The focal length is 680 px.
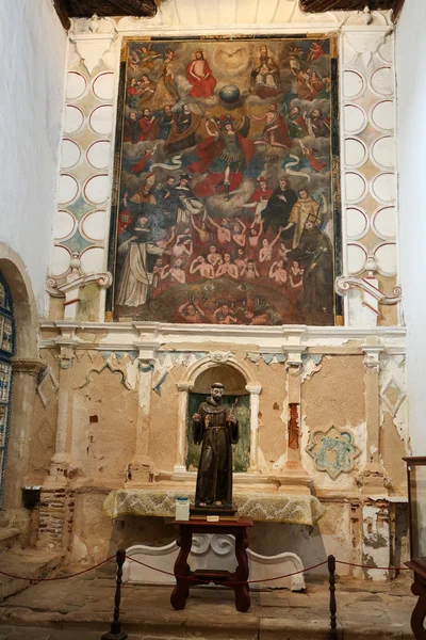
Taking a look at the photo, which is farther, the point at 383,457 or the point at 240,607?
the point at 383,457

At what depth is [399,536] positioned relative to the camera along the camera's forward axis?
8.50m

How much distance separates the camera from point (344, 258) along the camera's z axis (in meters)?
9.40

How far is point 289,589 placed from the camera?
24.8 ft

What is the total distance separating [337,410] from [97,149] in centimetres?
507

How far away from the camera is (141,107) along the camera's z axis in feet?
33.3

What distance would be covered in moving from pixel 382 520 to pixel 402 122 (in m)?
5.35

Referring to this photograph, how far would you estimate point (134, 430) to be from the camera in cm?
895

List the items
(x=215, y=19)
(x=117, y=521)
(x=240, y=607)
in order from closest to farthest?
(x=240, y=607)
(x=117, y=521)
(x=215, y=19)

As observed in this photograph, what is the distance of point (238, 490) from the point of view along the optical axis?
8.49m

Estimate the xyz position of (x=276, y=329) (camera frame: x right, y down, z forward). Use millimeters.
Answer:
(845, 121, 9070)

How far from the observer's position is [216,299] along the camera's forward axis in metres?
9.40

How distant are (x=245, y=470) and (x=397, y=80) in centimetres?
593

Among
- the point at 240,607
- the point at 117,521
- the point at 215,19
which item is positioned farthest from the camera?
the point at 215,19

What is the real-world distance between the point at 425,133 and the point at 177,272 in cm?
369

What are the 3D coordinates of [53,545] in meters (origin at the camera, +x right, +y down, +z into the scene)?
(-1.99, 2.81, 8.49)

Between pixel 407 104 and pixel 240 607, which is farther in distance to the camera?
pixel 407 104

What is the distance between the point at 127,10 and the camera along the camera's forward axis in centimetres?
1028

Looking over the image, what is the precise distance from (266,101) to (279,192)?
1.45m

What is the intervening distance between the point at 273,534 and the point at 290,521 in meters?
0.72

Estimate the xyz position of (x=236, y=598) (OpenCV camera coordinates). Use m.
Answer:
(0.23, 2.69, 6.58)

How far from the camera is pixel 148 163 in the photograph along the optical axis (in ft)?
32.6

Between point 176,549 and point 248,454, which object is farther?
point 248,454
